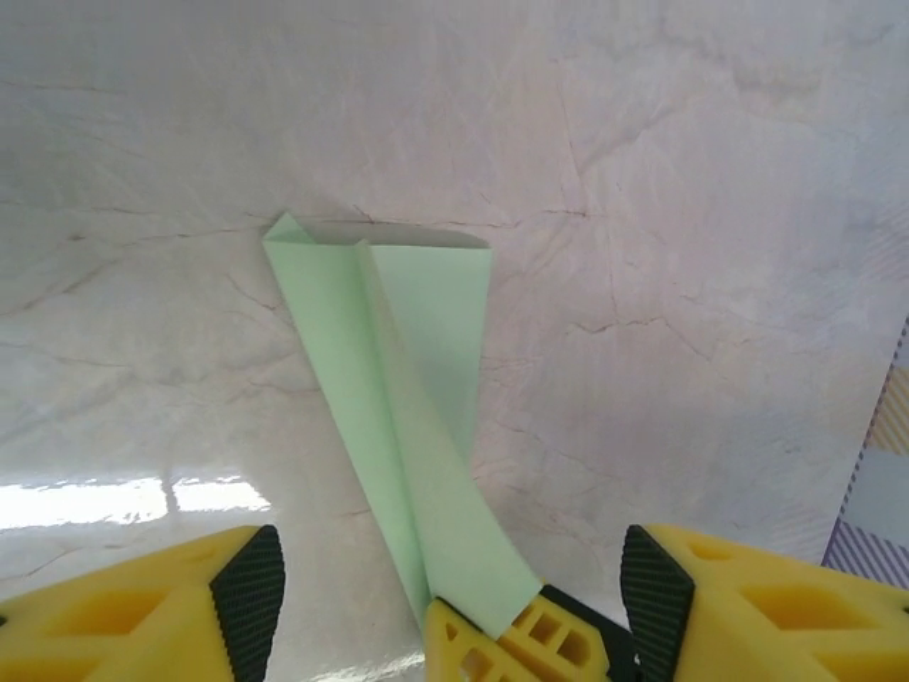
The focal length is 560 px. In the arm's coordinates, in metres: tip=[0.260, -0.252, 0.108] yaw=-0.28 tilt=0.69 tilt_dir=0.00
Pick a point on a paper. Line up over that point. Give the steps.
Paper: pixel (387, 316)
Spot straight below the gripper: (255, 398)
Offset right in the picture ≈ 0.041 m
Offset up in the picture ≈ 0.020 m
Picture right, in the arm's axes = (cos(yaw), sin(yaw)) = (cos(-0.28), sin(-0.28)) = (0.961, -0.276)
Picture up, in the arm's axes = (-sin(yaw), cos(yaw)) = (0.276, 0.961)
Move = offset right × picture right + offset up × picture up = 0.041 × (0.961, -0.276) + 0.020 × (0.276, 0.961) = (0.045, 0.008) m
New position = tip + move = (0.260, -0.252) + (0.045, 0.008) = (0.305, -0.244) m
Distance to move = √(0.045² + 0.008²) = 0.046 m
Lined up already (within 0.02 m)? 0.046 ≥ 0.02, so no
